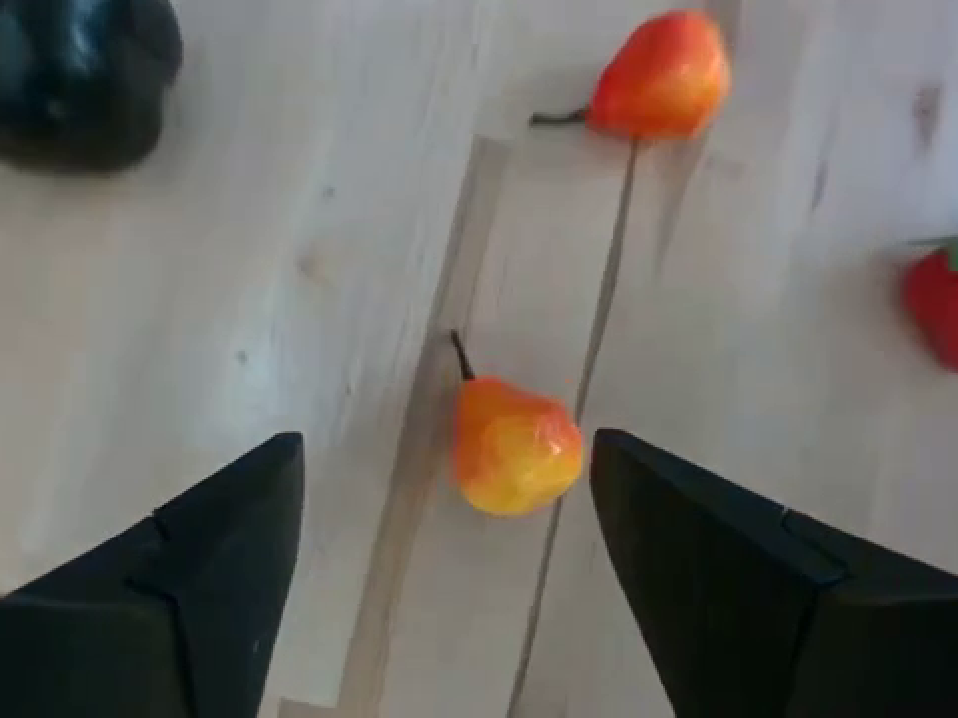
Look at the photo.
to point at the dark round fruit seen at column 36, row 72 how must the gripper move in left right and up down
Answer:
left 8.5 centimetres, up 6.4 centimetres
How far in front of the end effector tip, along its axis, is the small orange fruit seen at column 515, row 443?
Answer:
roughly 3.5 centimetres
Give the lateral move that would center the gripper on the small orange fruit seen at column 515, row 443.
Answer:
right 1.5 centimetres
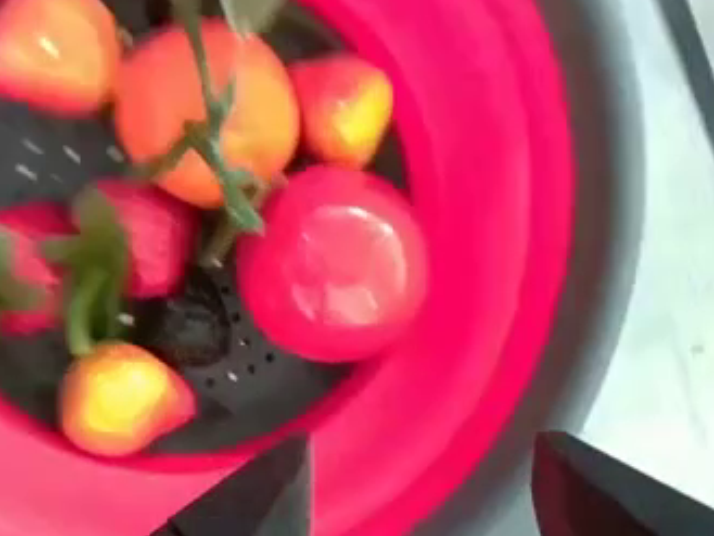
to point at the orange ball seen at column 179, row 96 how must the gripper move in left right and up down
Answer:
left 5.6 centimetres, up 5.3 centimetres
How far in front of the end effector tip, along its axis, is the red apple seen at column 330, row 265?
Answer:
roughly 8.5 centimetres
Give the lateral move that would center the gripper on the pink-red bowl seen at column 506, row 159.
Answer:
right 2.6 centimetres
